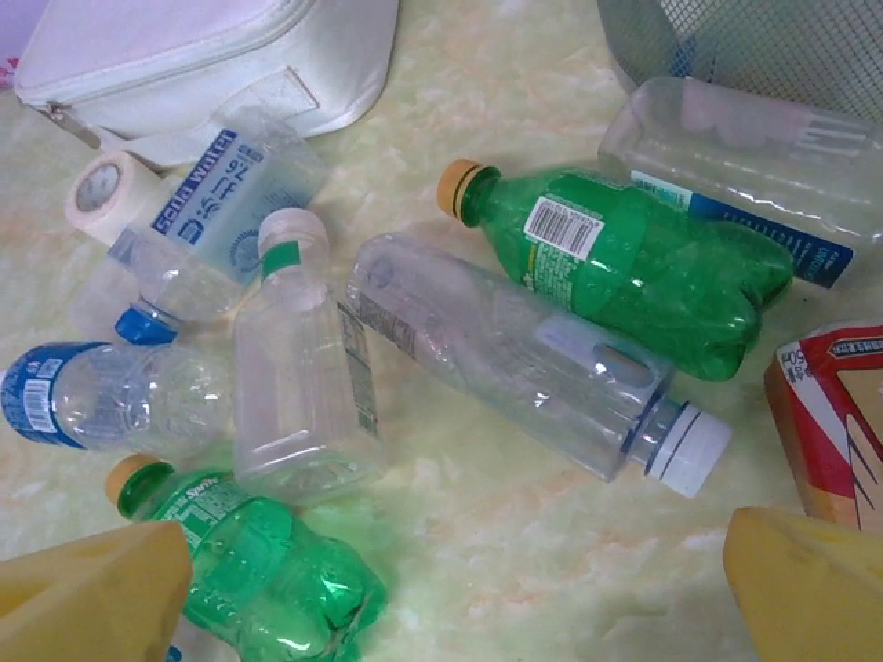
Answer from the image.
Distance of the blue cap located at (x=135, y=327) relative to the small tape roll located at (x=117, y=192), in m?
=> 0.128 m
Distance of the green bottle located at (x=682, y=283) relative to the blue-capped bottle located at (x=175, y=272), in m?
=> 0.269 m
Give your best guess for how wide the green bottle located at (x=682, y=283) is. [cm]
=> 5.7 cm
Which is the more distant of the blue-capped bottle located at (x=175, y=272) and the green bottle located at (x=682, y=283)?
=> The blue-capped bottle
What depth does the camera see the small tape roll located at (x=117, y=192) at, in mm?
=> 382 mm
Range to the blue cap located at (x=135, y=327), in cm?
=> 31.8 cm
